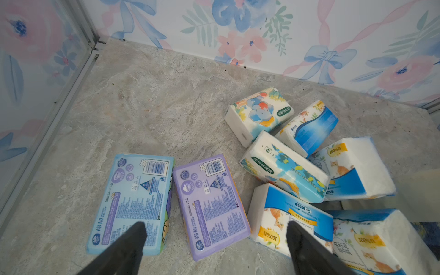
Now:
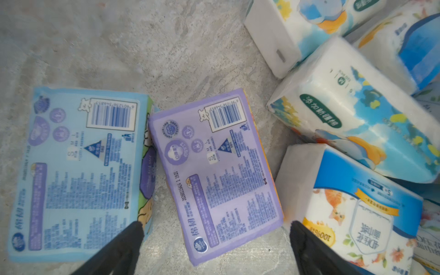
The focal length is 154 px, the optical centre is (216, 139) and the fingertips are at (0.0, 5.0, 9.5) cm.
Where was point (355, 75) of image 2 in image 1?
[274, 148]
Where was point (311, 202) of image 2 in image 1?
[263, 216]
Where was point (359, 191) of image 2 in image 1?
[290, 210]
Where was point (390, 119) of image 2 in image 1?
[295, 168]
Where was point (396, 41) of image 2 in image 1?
[292, 132]
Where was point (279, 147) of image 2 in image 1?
[249, 189]
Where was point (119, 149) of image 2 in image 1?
[158, 185]
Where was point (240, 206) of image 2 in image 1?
[223, 220]
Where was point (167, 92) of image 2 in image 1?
[179, 156]
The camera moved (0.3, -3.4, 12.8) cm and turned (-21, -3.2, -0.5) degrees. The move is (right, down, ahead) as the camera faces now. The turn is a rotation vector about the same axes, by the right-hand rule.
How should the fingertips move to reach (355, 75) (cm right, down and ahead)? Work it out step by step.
Same point in image 1: (274, 148)
Lens distortion: small
Without the rotation = (274, 148) rotated by (21, 3.2, 0.5) degrees = (287, 90)
Shift in x = 287 - 355 = -68 px
Pixels from centre = 287 - 216 = 71 px
Depth = (focal length * move right - pixels from centre * move ahead) / shift = (154 * 0.3 - 71 * 12.8) / (-68) = (46.2 - 908.8) / (-68) = -862.6 / (-68) = 12.7 cm
Right of the camera ≈ 11.4 cm
Down from the camera ≈ -5.0 cm
From the fingertips = (right, down, depth) - fingertips = (11.4, -5.0, 12.7) - (0.0, 5.0, 9.5) = (11.4, -10.0, 3.2) cm
Between the fingers? no
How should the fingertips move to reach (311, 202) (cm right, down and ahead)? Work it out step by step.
Same point in image 1: (263, 216)
Lens distortion: small, but non-square pixels can throw off triangulation
Estimated depth ≈ 14.1 cm
Right of the camera ≈ 8.6 cm
Down from the camera ≈ 5.4 cm
From the fingertips = (right, down, depth) - fingertips = (8.6, 5.4, 14.1) - (0.0, 5.0, 9.5) = (8.6, 0.4, 4.6) cm
Between the fingers? no
